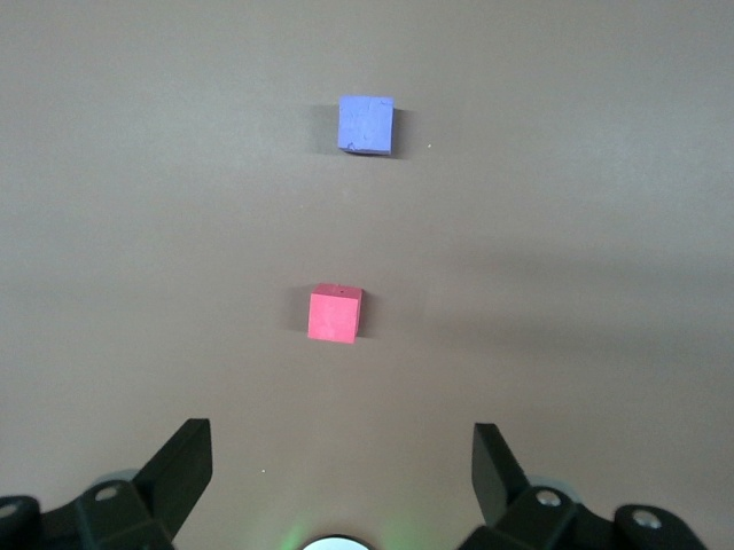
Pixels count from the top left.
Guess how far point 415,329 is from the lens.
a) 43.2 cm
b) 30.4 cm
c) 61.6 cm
c
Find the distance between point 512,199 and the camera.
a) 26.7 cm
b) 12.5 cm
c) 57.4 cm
c
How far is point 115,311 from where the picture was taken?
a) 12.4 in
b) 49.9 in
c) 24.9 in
c
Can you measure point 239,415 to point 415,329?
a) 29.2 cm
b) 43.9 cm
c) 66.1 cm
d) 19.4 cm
a
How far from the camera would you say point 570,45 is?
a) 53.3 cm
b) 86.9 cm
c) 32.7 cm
a
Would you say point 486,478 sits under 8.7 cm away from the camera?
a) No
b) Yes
a
